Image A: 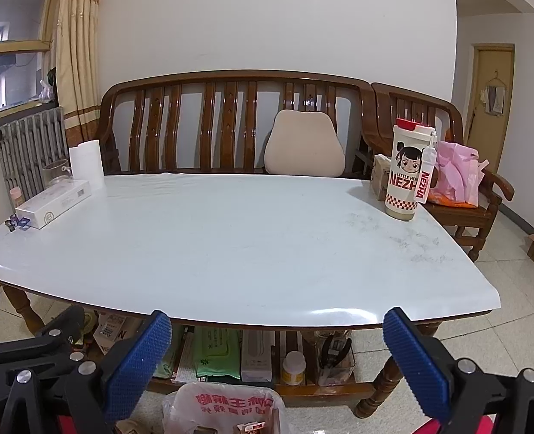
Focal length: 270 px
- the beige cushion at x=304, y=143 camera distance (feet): 4
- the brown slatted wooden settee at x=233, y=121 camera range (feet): 5
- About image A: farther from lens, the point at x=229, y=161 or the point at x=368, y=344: point at x=229, y=161
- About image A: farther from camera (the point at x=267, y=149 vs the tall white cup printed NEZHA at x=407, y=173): point at x=267, y=149
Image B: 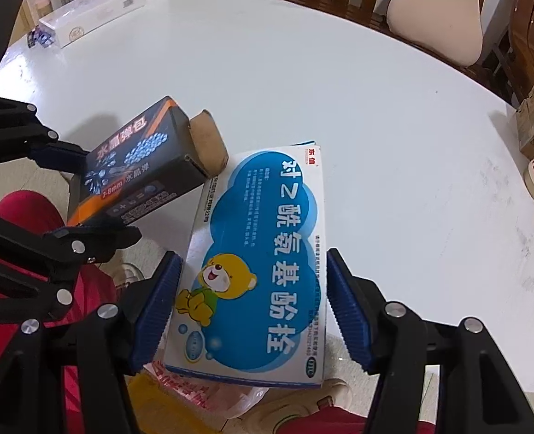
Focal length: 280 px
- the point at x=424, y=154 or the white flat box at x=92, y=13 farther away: white flat box at x=92, y=13
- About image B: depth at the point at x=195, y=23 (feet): 1
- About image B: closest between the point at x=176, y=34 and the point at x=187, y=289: point at x=187, y=289
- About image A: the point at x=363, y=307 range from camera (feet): 1
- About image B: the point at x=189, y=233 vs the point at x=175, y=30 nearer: point at x=189, y=233
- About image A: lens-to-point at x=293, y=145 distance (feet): 4
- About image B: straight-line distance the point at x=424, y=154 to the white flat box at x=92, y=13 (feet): 2
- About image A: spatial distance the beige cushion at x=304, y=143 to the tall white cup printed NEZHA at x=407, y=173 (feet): 3
